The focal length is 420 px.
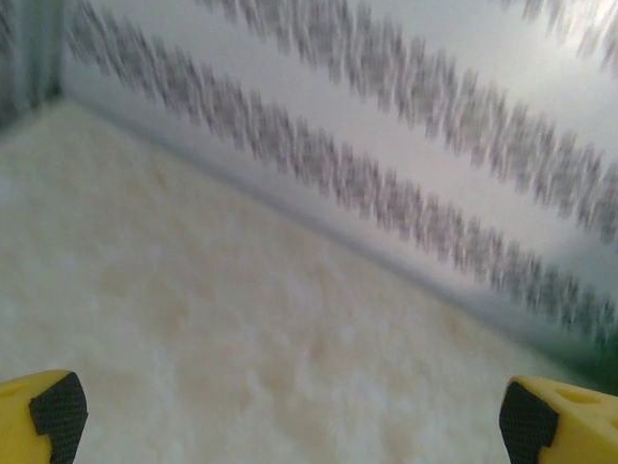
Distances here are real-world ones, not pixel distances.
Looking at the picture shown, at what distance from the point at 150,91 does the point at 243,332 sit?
30.4 cm

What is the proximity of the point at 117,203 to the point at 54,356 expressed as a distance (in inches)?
6.73

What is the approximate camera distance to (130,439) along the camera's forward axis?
30.0 centimetres

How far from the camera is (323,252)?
52.1 centimetres

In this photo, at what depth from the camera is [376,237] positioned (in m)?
0.557

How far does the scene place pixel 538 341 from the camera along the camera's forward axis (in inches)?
23.75

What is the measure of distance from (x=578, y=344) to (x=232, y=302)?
1.649 ft

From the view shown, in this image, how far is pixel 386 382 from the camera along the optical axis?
0.440 m

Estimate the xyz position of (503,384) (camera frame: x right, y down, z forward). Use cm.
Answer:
(23.8, 18.6, 51.9)

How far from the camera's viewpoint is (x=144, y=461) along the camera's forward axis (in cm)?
29.6

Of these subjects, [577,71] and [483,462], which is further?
[483,462]

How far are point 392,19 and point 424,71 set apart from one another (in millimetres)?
58

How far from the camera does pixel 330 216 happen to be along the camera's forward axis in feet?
1.803

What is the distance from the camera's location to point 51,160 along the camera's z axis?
424 millimetres

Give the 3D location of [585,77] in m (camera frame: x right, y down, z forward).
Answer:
(0.251, -0.140, 0.395)

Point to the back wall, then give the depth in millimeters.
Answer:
[382, 140], 474 millimeters

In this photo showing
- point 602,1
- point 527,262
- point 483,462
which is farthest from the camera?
point 527,262

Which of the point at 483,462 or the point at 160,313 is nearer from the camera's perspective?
the point at 160,313
